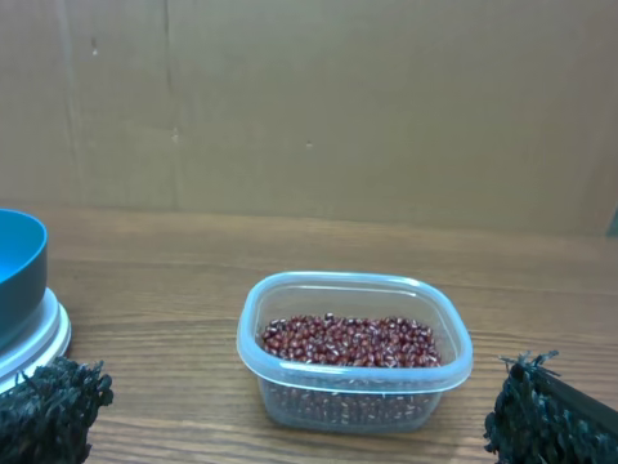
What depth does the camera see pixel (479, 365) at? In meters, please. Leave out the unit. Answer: 0.364
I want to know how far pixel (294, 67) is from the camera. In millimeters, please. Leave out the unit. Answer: 544
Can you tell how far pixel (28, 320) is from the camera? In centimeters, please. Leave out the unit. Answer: 30.0
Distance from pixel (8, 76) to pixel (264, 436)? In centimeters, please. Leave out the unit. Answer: 58.0
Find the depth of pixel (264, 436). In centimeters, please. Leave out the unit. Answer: 28.9
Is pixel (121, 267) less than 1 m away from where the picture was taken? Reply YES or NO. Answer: YES
